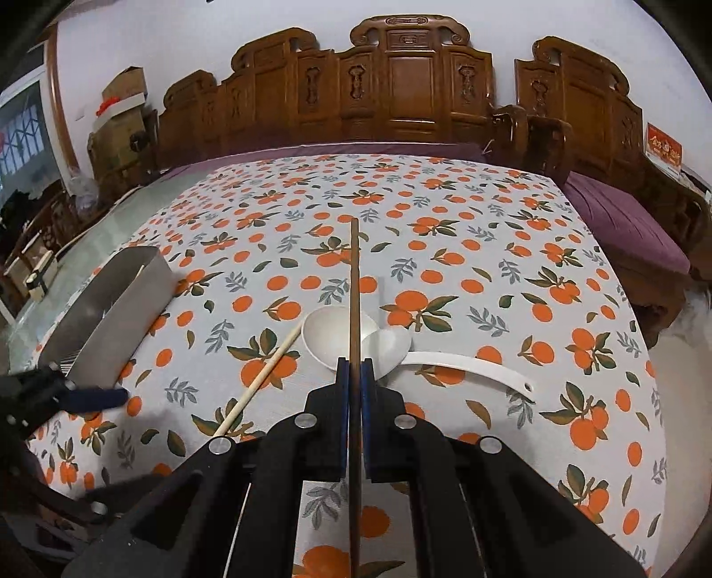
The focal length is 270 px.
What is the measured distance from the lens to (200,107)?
3.884ft

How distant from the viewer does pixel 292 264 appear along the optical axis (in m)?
0.28

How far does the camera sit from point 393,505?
121 mm

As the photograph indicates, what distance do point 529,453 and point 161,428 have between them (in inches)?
10.42

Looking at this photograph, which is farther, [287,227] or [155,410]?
[287,227]

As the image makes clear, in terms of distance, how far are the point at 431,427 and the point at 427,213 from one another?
308mm

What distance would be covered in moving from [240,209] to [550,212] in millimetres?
497

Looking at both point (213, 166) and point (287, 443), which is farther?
point (213, 166)

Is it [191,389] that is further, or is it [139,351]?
[139,351]

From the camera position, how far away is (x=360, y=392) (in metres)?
0.11

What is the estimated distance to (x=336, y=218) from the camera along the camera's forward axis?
1.115ft

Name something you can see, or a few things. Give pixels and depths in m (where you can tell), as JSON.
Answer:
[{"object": "carved wooden bench", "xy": [410, 89], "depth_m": 0.890}, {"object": "dark brown chopstick", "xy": [354, 276]}, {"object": "metal tray", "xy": [129, 303], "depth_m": 0.206}, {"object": "purple cushion", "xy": [623, 222]}]

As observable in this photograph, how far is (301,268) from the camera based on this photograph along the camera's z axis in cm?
27.5

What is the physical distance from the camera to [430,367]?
18.4 centimetres

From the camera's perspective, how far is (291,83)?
100.8 centimetres

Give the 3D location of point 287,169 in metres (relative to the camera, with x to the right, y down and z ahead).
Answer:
(-0.143, -0.279, 0.526)

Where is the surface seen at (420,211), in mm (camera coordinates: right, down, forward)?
(87, -115, 337)

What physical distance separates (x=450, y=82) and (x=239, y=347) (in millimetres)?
1224
